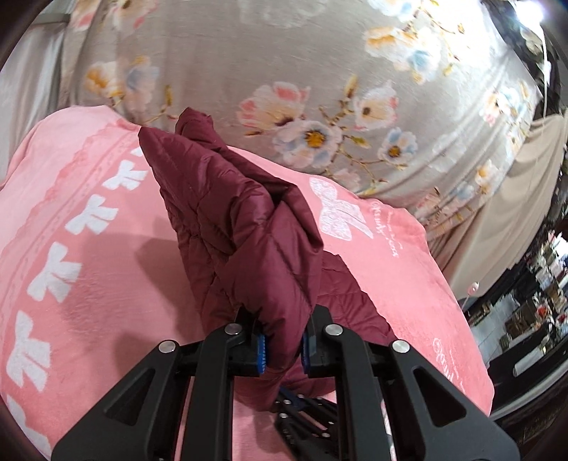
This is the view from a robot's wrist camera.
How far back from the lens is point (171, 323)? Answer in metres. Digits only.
0.254

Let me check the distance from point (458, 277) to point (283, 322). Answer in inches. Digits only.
47.5

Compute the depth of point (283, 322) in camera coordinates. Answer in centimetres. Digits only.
7.7

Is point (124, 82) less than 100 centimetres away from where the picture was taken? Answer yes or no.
yes

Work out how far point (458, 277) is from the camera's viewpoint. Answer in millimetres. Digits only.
844

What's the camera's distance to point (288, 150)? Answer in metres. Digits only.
0.686

